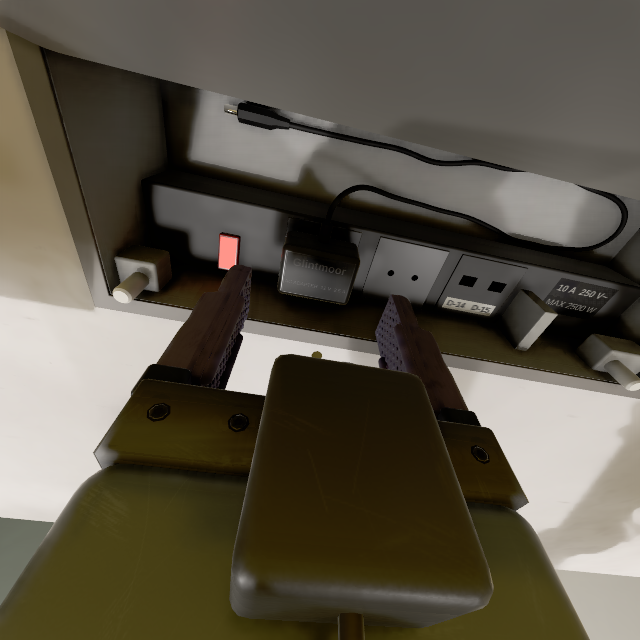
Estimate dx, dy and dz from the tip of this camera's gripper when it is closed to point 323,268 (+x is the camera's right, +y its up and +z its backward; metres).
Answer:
(0.003, 0.022, -0.021)

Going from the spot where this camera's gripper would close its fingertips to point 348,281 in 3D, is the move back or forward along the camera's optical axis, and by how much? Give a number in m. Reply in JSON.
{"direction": "forward", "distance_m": 0.026}

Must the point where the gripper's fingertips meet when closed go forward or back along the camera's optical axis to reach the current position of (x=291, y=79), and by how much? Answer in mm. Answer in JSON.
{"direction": "back", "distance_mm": 82}

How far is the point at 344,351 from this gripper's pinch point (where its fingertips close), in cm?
5.3

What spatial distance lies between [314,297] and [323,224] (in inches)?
1.86

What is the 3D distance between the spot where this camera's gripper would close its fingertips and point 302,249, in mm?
37

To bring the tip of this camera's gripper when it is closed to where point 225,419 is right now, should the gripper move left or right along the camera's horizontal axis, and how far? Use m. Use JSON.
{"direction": "left", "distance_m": 0.021}

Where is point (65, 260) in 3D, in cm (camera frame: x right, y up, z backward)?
(-14.4, 3.4, -16.0)

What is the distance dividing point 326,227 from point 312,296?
0.045 m

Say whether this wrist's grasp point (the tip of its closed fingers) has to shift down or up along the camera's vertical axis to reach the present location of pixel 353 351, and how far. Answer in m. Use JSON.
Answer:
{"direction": "down", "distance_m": 0.032}

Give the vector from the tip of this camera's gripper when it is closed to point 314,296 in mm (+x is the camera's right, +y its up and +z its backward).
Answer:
(-3, 6, -33)

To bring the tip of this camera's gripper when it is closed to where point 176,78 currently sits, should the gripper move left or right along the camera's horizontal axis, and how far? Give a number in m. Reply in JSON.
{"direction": "left", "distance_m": 0.052}

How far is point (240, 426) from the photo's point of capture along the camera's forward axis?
0.212 feet

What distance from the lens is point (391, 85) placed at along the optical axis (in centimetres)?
6.4

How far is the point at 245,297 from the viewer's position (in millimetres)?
138

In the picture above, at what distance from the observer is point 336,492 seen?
0.122 feet

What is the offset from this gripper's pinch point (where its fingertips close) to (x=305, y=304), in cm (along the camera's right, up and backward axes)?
(-1.0, 0.1, -4.9)

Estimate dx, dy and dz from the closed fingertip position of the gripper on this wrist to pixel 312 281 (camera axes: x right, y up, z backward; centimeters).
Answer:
(-0.4, 1.5, -2.6)

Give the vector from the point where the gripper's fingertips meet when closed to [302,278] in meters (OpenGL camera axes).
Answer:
(-0.010, 0.017, -0.025)

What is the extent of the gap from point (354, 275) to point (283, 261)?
46 millimetres
